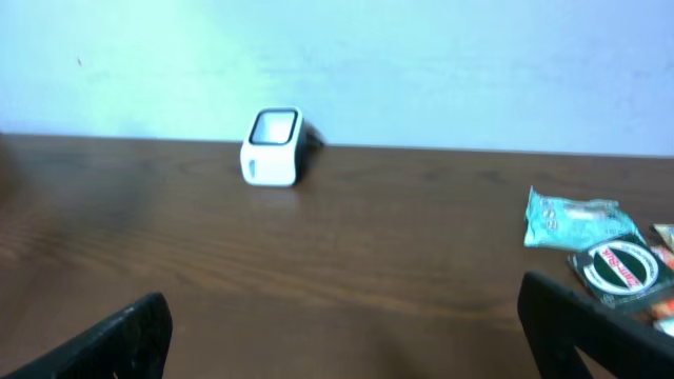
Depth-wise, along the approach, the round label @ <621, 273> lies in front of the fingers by 0.20 m.
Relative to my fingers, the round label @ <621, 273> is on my right.
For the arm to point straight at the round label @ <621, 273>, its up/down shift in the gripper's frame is 0.14 m down.
